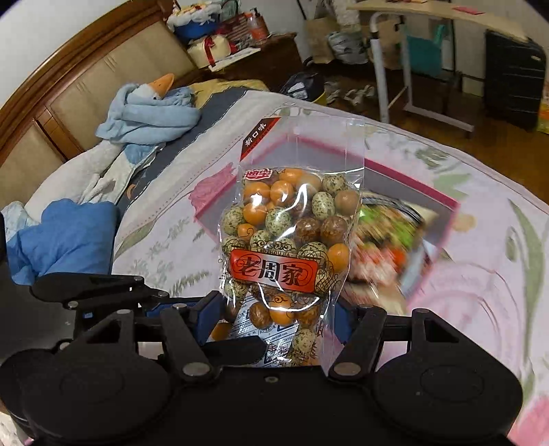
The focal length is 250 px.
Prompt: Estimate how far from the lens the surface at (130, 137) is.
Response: about 28 inches

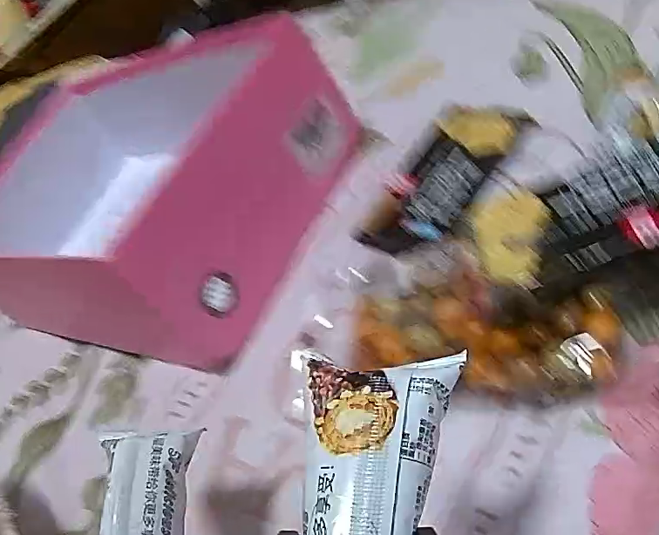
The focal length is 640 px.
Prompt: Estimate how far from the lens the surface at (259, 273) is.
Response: about 15 inches

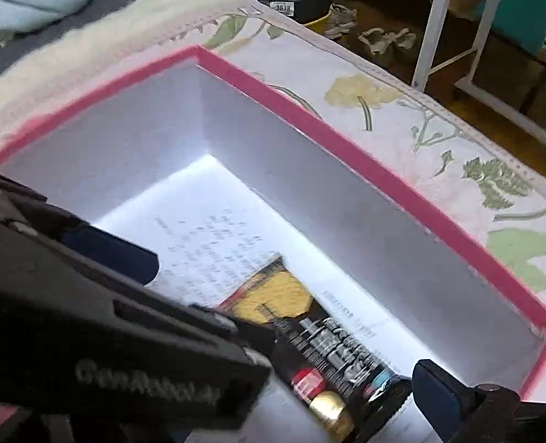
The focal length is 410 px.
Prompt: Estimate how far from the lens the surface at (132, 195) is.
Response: about 13 inches

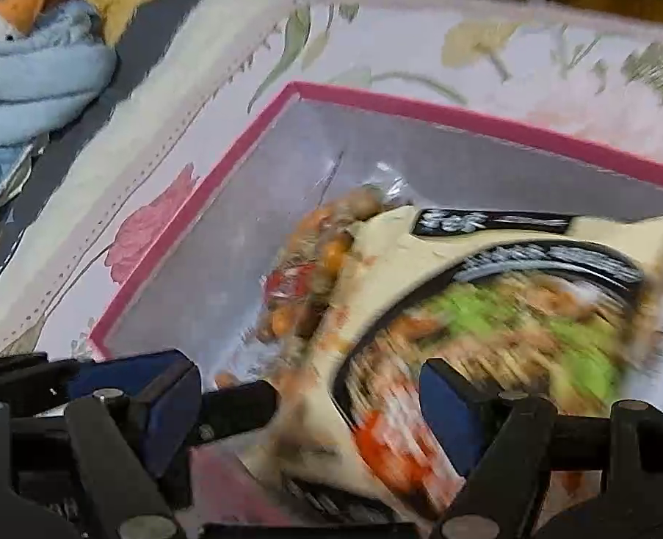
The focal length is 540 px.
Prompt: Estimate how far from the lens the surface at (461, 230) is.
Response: about 9 inches

